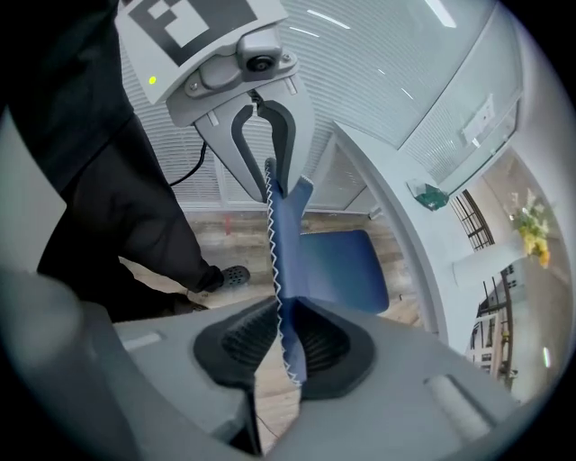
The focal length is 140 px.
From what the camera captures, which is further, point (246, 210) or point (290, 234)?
point (246, 210)

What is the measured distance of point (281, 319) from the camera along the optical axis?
105 mm

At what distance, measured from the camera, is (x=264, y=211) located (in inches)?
44.28

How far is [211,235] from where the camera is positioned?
90.2cm

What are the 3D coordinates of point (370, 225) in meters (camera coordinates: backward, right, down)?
(-1.368, 0.895, -0.058)

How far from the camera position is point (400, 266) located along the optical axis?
1.21 m

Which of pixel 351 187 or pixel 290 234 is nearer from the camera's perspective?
pixel 290 234

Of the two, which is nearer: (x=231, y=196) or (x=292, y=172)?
(x=292, y=172)

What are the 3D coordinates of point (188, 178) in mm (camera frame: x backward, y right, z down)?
(-700, -626, -324)

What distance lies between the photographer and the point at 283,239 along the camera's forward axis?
13.5 cm

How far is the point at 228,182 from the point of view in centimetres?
81.3

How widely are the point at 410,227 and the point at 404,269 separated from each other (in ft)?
4.66

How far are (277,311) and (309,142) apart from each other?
0.16m

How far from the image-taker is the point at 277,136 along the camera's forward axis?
132mm

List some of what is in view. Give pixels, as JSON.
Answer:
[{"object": "seat", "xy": [342, 262]}]

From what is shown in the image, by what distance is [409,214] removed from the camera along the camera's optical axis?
0.945 feet

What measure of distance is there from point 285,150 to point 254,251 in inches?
34.65

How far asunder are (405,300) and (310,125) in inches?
65.76
